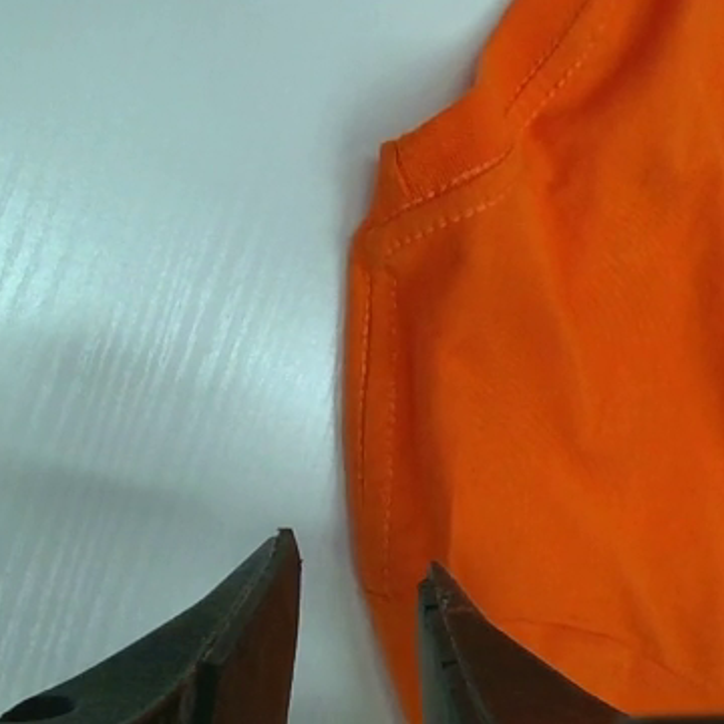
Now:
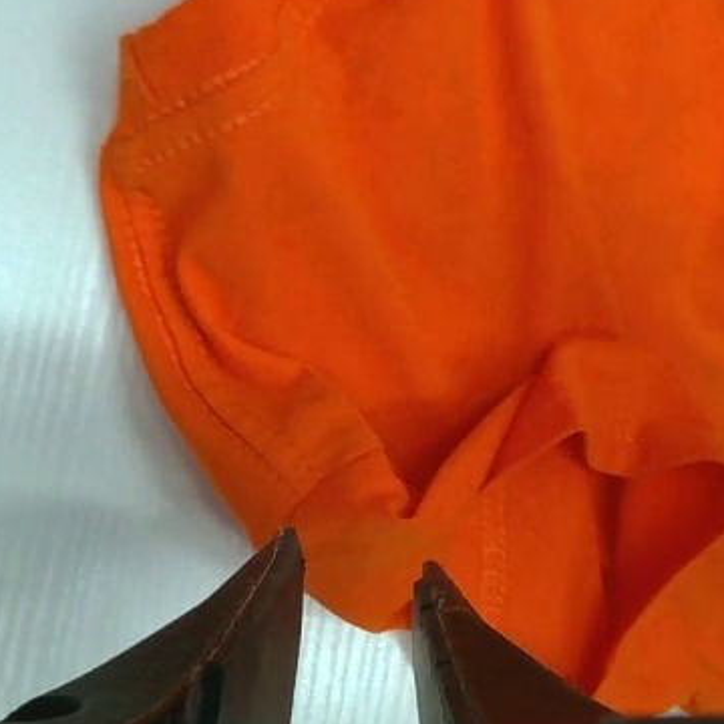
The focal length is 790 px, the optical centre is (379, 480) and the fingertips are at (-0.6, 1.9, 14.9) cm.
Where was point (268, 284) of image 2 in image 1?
[472, 358]
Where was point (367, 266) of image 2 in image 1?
[555, 347]
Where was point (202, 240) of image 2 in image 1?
[427, 315]
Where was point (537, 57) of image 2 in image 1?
[721, 172]
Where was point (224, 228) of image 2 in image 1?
[448, 302]
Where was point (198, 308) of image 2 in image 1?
[404, 374]
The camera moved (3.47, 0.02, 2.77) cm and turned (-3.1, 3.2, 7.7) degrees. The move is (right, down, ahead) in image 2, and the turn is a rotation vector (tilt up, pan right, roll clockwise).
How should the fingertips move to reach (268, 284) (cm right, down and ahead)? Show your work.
Same point in image 1: (472, 358)
Lens distortion: small
Corrected for the turn = (472, 358) rotated by (3.1, -3.2, -7.7) degrees = (408, 306)
Shift in x = 408 − 268 = 140 px
Pixels from centre = 408 − 379 = 29 px
Depth = (focal length × move right − pixels from centre × move ahead) / shift = (790 × 3.47 − 29 × 2.77) / 140 = (2741.3 − 80.33) / 140 = 2660.97 / 140 = 19.0 cm
Right of the camera = (x − centre x) × depth / focal length = (268 − 379) × 19.0 / 790 = -2.7 cm
Down from the camera = (y − centre y) × depth / focal length = (284 − 480) × 19.0 / 790 = -4.7 cm
From the fingertips = (right, down, depth) − fingertips = (-2.7, -4.7, 19.0) − (-0.6, 1.9, 14.9) = (-2.1, -6.6, 4.1) cm
Between the fingers? no
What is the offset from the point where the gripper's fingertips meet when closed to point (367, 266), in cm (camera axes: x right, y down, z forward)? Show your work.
Same point in image 1: (555, 347)
Lens distortion: small
Corrected for the turn = (555, 347) rotated by (3.1, -3.2, -7.7) degrees = (489, 285)
Shift in x = 489 − 367 = 122 px
Pixels from centre = 489 − 379 = 110 px
Depth = (focal length × move right − pixels from centre × move ahead) / shift = (790 × 3.47 − 110 × 2.77) / 122 = (2741.3 − 304.7) / 122 = 2436.6 / 122 = 20.0 cm
Right of the camera = (x − centre x) × depth / focal length = (367 − 379) × 20.0 / 790 = -0.3 cm
Down from the camera = (y − centre y) × depth / focal length = (266 − 480) × 20.0 / 790 = -5.4 cm
From the fingertips = (right, down, depth) − fingertips = (-0.3, -5.4, 20.0) − (-0.6, 1.9, 14.9) = (0.3, -7.3, 5.1) cm
Between the fingers? no
